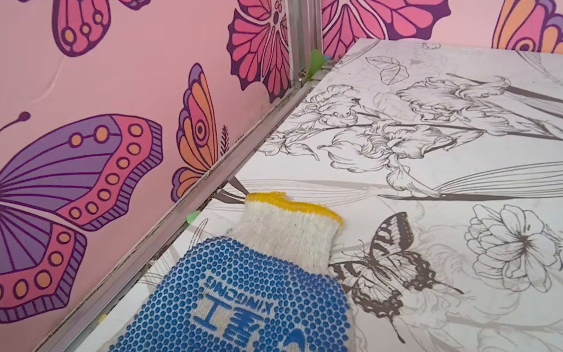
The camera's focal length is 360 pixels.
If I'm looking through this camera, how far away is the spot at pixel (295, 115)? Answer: ~36.6 centimetres
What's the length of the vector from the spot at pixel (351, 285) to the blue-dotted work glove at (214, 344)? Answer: ~8.6 centimetres
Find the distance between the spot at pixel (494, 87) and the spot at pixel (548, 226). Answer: ~16.9 centimetres
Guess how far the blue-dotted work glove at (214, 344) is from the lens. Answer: ~18.5 centimetres
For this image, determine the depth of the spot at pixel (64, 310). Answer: ~26.9 centimetres
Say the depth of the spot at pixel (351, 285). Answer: ~21.1 centimetres
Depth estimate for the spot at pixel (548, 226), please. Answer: ~22.5 centimetres
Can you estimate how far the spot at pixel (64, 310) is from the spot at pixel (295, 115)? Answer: ~26.2 centimetres
